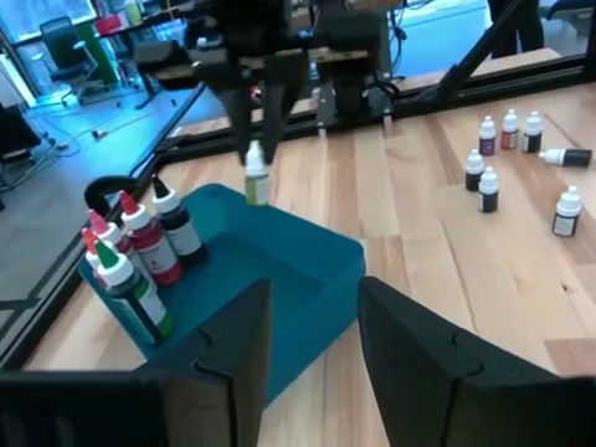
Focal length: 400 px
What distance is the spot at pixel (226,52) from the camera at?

approx. 29.6 cm

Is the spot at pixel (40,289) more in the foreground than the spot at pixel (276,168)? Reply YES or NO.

NO

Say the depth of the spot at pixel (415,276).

approx. 38.5 cm

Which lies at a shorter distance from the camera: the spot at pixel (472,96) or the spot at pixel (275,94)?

the spot at pixel (275,94)

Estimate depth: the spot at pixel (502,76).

approx. 66.7 cm

